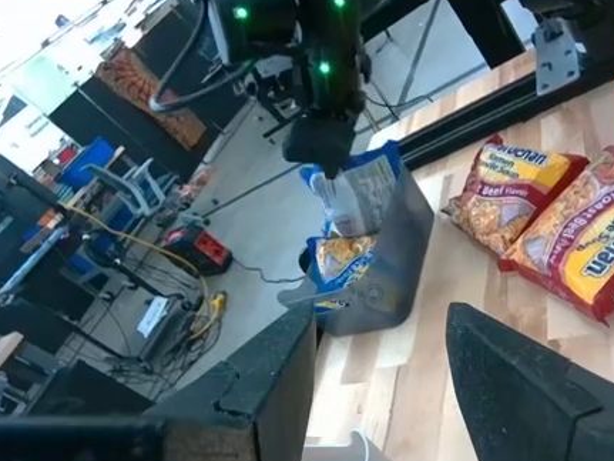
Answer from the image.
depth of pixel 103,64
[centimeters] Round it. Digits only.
509
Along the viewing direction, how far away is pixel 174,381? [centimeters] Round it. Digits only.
276
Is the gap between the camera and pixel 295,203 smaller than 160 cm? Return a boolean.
False
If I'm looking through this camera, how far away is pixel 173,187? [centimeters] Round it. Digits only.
493
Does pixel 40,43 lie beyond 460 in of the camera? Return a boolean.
False
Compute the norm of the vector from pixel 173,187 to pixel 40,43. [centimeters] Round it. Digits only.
193
